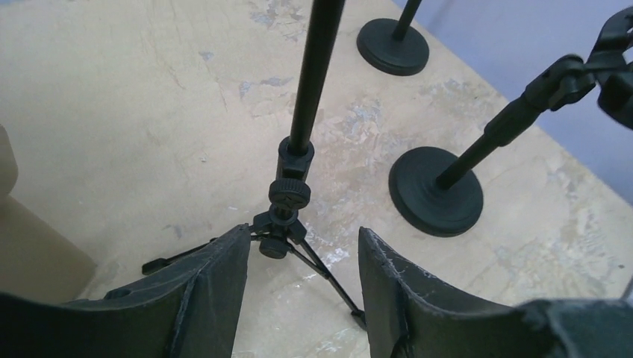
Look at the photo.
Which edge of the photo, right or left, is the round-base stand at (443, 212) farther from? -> left
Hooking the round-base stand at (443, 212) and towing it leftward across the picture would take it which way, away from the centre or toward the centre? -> toward the centre
